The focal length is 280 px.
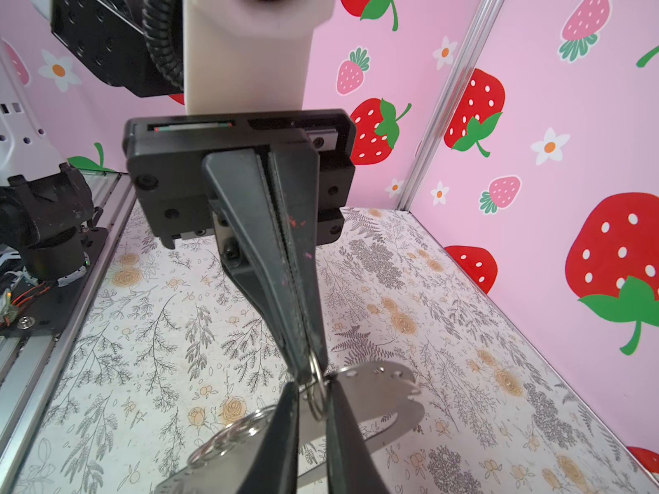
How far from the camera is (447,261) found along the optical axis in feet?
2.258

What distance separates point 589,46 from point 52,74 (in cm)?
95.6

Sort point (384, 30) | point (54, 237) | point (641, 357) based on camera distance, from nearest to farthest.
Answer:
point (54, 237), point (641, 357), point (384, 30)

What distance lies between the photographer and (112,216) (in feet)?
1.619

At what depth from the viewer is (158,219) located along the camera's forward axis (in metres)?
0.126

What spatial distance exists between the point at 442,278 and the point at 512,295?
137 mm

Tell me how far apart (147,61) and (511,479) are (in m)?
0.516

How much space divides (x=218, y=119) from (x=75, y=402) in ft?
1.101

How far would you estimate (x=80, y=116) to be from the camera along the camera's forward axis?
1.721 feet

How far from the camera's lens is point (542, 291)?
55.4 centimetres

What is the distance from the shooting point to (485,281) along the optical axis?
66.1 centimetres

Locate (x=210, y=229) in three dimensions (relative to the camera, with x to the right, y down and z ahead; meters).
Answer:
(-0.065, -0.009, 0.147)

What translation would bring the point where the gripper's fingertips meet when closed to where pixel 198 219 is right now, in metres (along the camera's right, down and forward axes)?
(-0.059, -0.061, 0.041)

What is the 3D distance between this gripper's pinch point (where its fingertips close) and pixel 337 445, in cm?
2.9

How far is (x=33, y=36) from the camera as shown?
438mm

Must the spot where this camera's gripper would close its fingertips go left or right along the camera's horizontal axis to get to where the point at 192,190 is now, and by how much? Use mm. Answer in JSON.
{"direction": "left", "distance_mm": 50}

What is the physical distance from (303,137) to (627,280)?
57.7 cm

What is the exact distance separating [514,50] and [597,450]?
0.685 meters

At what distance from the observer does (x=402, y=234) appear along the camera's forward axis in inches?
28.79

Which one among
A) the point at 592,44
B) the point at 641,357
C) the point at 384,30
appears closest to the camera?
the point at 641,357

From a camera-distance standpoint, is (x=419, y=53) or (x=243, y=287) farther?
(x=419, y=53)

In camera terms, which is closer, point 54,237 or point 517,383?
point 54,237

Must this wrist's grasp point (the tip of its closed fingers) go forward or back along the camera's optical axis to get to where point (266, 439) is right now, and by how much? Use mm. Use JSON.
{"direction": "back", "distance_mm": 26}

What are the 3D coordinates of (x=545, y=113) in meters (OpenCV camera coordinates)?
(0.414, -0.242, 0.554)

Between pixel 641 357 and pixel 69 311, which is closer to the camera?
pixel 69 311

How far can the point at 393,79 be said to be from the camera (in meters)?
0.681

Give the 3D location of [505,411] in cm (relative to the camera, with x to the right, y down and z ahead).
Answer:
(24.7, 21.8, 41.3)
